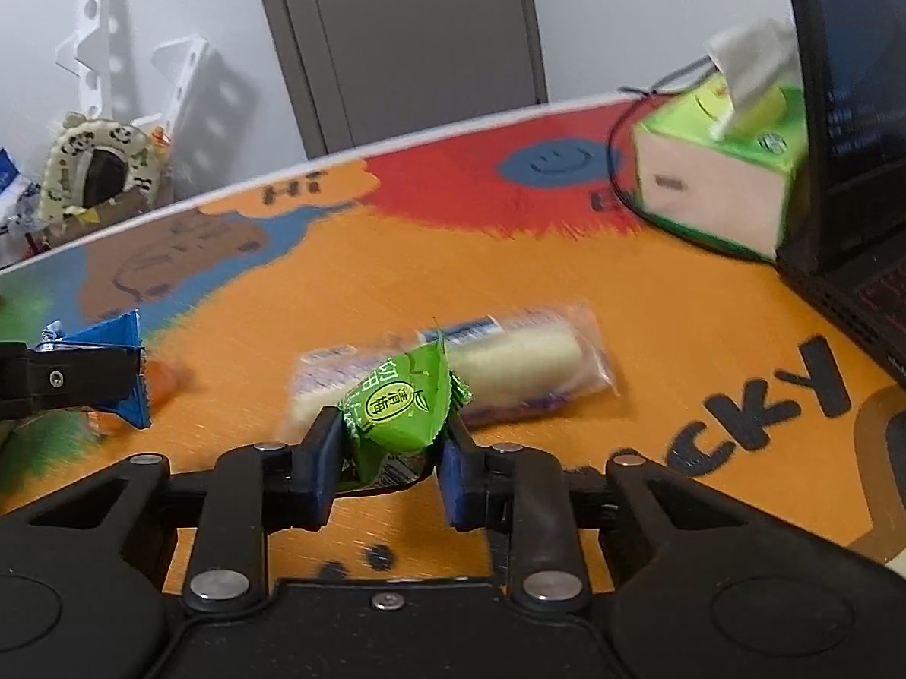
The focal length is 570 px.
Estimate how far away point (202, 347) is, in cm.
31.0
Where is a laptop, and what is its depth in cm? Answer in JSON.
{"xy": [875, 266], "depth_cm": 20.2}
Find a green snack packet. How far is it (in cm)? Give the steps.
Location: (399, 407)
Opposite edges: (350, 437), (454, 375)
Span in pixels = √((454 - 350)² + (437 - 375)²) = 121 px
Actual span ≈ 2.8 cm
Distance from the camera = focal length × actual span / span in pixels = 570 × 2.8 / 121 = 13.2 cm
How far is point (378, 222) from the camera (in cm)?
38.8
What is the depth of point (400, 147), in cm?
50.2
